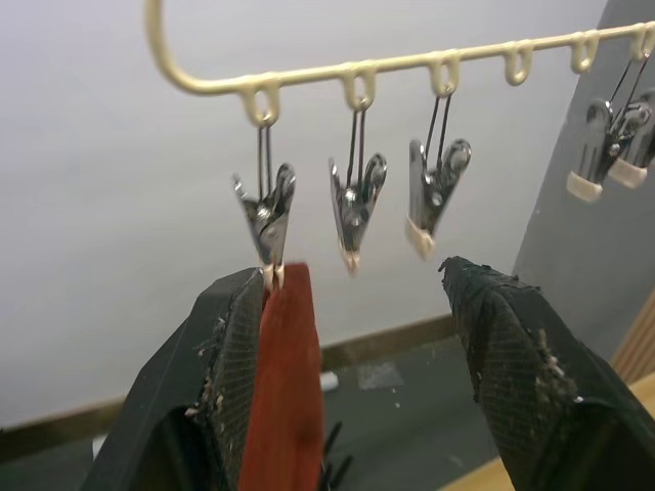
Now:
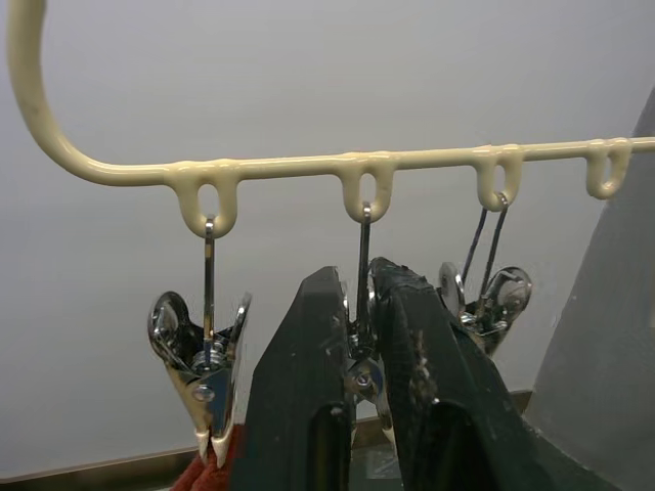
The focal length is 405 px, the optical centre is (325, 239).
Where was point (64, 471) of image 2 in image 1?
[85, 411]
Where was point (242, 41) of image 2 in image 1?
out of view
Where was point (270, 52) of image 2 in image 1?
out of view
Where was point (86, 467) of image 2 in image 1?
[104, 406]
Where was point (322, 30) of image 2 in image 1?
out of view
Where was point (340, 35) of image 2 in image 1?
out of view
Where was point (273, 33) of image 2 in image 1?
out of view
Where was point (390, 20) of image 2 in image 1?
out of view
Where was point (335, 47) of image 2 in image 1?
out of view
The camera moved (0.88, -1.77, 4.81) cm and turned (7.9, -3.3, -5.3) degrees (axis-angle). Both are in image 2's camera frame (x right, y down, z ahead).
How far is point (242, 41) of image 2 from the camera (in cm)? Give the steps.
Match in image 1: out of view, so can't triangulate
Depth ≈ 61.5 cm
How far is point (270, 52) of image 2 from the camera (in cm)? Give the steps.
Match in image 1: out of view, so can't triangulate
Depth ≈ 63.1 cm
